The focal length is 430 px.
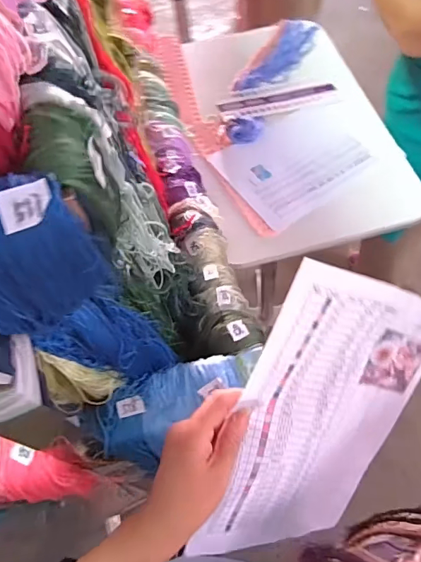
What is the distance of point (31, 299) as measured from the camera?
277 millimetres

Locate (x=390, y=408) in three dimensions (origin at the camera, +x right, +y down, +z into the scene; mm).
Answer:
(197, 139, 455)

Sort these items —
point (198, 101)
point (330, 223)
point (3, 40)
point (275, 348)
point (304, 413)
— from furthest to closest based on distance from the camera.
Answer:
point (198, 101) → point (330, 223) → point (304, 413) → point (275, 348) → point (3, 40)

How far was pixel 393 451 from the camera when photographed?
1261 mm

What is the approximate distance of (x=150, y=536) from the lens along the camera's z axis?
1.074ft

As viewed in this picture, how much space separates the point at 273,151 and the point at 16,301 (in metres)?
0.630

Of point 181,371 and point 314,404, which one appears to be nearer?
point 314,404

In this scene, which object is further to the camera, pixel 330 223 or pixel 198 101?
pixel 198 101

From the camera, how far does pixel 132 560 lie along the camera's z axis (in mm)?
325

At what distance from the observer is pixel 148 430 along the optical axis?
1.484 feet

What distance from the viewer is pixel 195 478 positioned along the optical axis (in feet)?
1.110

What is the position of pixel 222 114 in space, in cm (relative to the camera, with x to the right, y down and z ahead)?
(2.4, -31.4, 84.8)

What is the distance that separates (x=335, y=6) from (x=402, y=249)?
112.5 cm

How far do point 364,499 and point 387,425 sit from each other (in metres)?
0.999

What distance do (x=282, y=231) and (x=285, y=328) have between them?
38.5 cm

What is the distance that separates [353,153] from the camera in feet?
2.573

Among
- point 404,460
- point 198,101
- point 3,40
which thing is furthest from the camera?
point 404,460

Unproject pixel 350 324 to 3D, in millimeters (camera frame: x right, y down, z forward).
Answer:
(128, 40, 385)

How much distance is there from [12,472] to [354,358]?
36.4 centimetres

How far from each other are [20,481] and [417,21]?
35.93 inches

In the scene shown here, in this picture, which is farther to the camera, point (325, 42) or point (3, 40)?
point (325, 42)

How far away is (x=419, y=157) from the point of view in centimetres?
98.7

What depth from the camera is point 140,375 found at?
471mm
